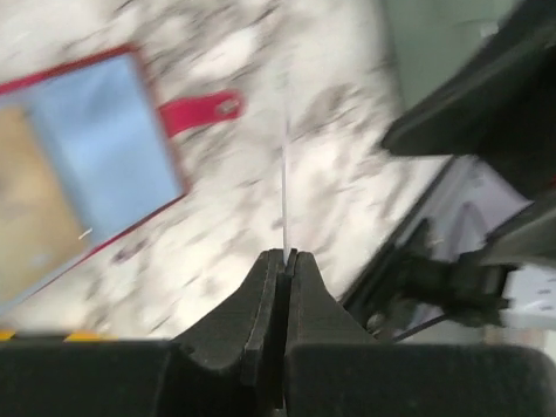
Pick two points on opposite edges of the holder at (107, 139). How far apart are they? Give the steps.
Physical size ≈ 9.8 cm
Edge pixels: (14, 82), (115, 238)
Size in the image = √((115 − 14)² + (238 − 82)²) = 186 px
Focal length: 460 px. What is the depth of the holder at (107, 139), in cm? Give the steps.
Depth = focal length × physical size / size in the image = 460 × 9.8 / 186 = 24.2 cm
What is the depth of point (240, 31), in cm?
34.1
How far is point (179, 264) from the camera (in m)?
0.33
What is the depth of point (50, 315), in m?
0.26
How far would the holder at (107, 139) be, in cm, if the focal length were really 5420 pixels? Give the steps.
Depth = focal length × physical size / size in the image = 5420 × 9.8 / 186 = 285.6 cm
